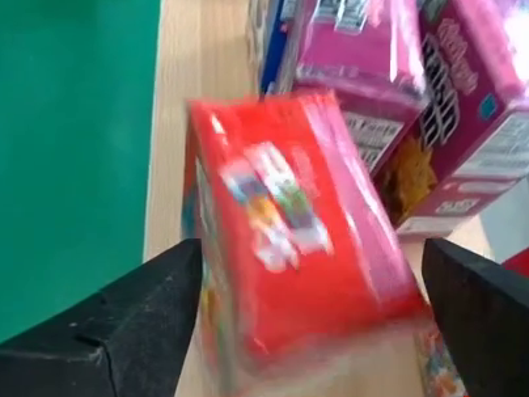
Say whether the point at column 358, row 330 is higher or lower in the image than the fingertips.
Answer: The point at column 358, row 330 is lower in the image.
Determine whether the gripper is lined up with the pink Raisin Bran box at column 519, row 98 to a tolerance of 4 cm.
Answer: No
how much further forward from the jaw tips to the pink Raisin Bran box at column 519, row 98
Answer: Still 0.043 m.
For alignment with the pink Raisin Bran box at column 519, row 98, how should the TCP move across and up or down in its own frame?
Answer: Go 0.066 m right and 0.035 m up.
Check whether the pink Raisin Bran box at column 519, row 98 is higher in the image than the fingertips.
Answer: Yes.
